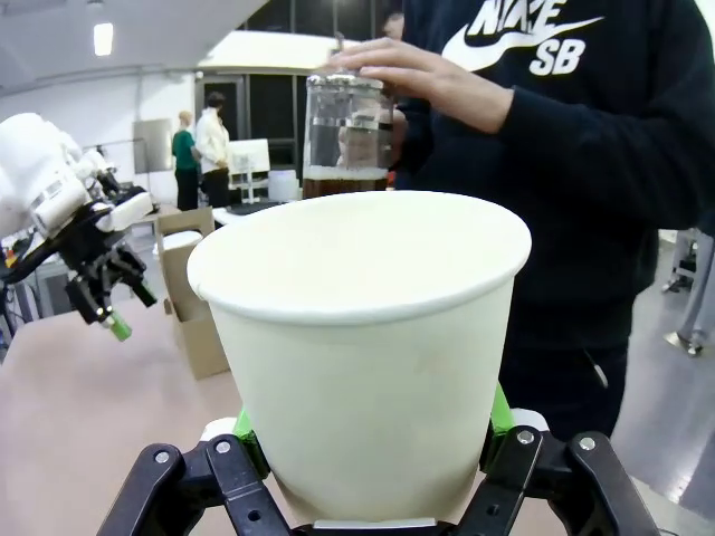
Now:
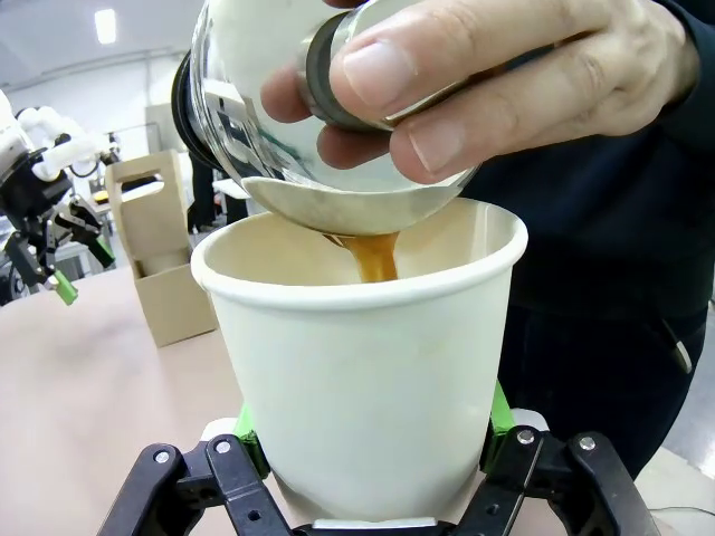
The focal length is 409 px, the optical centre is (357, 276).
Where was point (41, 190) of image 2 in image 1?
[102, 240]
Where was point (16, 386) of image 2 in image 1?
[61, 409]
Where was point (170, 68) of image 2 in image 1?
[161, 87]
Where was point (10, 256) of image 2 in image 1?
[70, 296]
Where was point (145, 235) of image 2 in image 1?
[182, 280]
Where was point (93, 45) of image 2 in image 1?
[88, 56]
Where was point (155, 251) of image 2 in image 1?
[189, 294]
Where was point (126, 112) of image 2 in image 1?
[115, 125]
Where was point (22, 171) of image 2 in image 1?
[81, 219]
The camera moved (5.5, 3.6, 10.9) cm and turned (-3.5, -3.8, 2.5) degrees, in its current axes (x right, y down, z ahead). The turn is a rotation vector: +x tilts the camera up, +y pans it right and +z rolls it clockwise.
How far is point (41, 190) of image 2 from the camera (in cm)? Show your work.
In image 1: (102, 240)
Lens distortion: too large to triangulate
Estimated depth ≈ 34.8 cm
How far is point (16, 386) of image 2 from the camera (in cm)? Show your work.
In image 1: (61, 409)
Lens distortion: too large to triangulate
Estimated depth ≈ 36.8 cm
